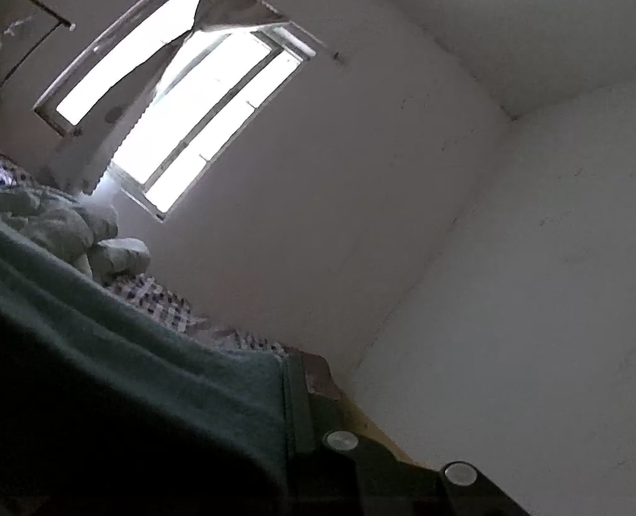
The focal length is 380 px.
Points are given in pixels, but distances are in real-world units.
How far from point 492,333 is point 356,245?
2.711ft

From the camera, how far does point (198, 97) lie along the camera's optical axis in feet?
5.816

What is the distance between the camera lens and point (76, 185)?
1437 millimetres

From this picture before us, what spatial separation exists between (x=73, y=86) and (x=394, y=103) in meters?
1.718

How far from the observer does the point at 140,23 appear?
1.616m

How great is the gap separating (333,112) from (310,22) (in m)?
0.570

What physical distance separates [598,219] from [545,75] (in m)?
1.151

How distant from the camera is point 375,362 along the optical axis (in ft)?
5.697

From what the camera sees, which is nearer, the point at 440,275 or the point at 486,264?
the point at 486,264

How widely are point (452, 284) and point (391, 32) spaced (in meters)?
1.486

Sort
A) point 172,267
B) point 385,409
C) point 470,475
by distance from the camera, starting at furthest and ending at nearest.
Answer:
1. point 172,267
2. point 385,409
3. point 470,475

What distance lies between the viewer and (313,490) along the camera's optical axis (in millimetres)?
64

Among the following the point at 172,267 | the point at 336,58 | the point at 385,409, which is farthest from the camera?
the point at 336,58

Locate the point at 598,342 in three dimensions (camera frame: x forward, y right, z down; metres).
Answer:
(0.821, 0.778, 0.224)

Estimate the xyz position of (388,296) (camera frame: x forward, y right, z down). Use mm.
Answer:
(1903, 355, 194)

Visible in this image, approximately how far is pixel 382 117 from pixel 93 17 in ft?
5.520

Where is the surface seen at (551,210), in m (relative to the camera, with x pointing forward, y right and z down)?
(1.387, 0.988, -0.201)

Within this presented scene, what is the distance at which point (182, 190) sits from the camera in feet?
5.767

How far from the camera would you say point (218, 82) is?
180.0cm

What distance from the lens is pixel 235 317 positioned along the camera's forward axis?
1.692m

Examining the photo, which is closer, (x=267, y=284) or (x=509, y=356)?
(x=509, y=356)

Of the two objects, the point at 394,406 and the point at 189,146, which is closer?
the point at 394,406

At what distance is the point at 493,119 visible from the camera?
2.148m
